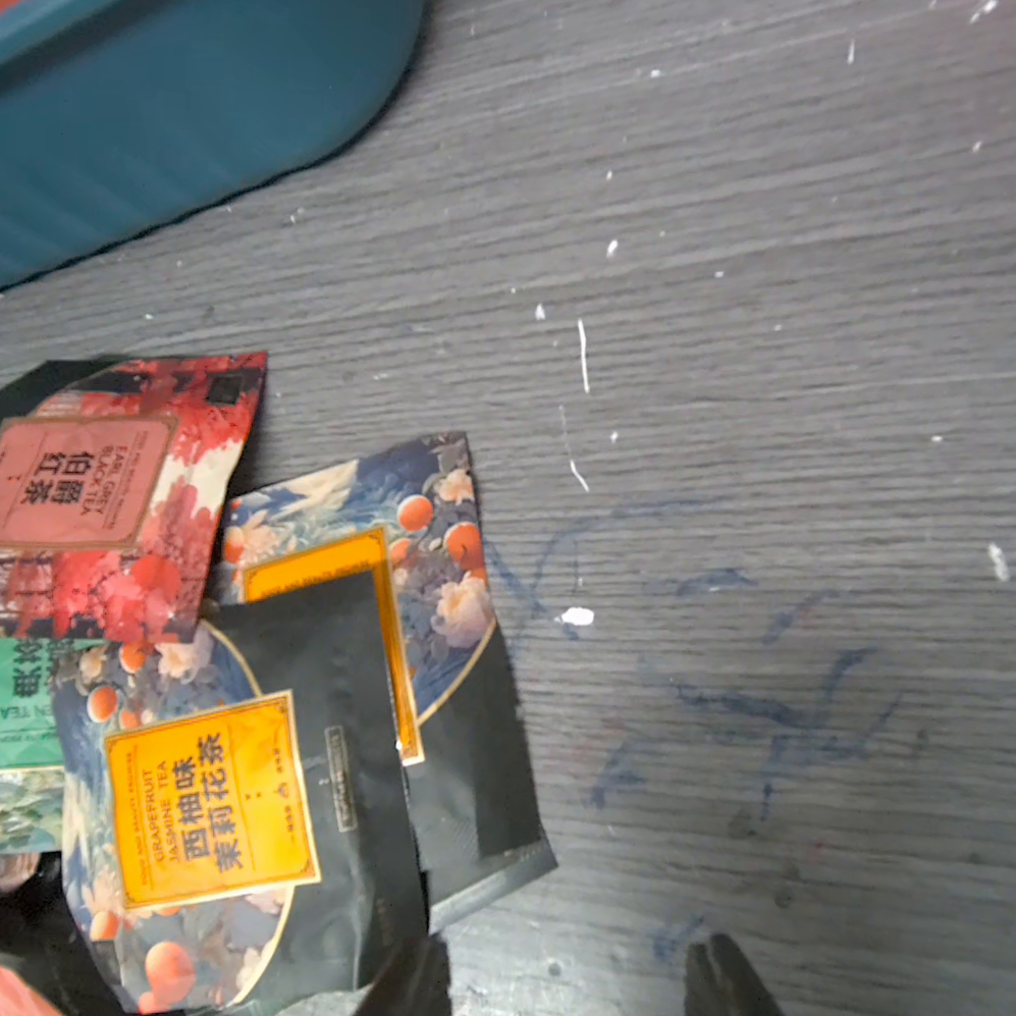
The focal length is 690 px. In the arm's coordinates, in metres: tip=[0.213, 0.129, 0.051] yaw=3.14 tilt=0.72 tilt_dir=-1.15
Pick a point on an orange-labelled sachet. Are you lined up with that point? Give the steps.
Orange-labelled sachet: at (207, 794)
Spot straight below the gripper: (663, 892)
Gap right in the image ~ -0.089 m
Gap up in the image ~ 0.016 m
Image right, in the arm's axes = (cos(yaw), sin(yaw)) = (cos(3.14), sin(3.14)) = (-1.000, 0.002)
Image up, in the arm's axes = (-sin(yaw), cos(yaw)) = (-0.002, -1.000)
Move = gap right * image right + gap up * image up = -0.089 * (-1.000, 0.002) + 0.016 * (-0.002, -1.000) = (0.089, -0.016) m
New position = tip + move = (0.213, 0.129) + (0.089, -0.016) = (0.302, 0.113) m
Length of the move = sqrt(0.089**2 + (-0.016)**2) = 0.090 m
Lined up (within 0.02 m)? 0.090 >= 0.02, so no
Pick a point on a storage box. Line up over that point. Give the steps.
Storage box: at (59, 150)
Spot straight below the gripper: (663, 892)
Gap right in the image ~ -0.129 m
Gap up in the image ~ 0.151 m
Image right, in the arm's axes = (cos(yaw), sin(yaw)) = (cos(3.14), sin(3.14)) = (-1.000, 0.002)
Image up, in the arm's axes = (-sin(yaw), cos(yaw)) = (-0.002, -1.000)
Move = gap right * image right + gap up * image up = -0.129 * (-1.000, 0.002) + 0.151 * (-0.002, -1.000) = (0.129, -0.151) m
New position = tip + move = (0.213, 0.129) + (0.129, -0.151) = (0.342, -0.022) m
Length of the move = sqrt(0.129**2 + (-0.151)**2) = 0.199 m
Lined up before the move (within 0.02 m)? 0.199 >= 0.02, so no
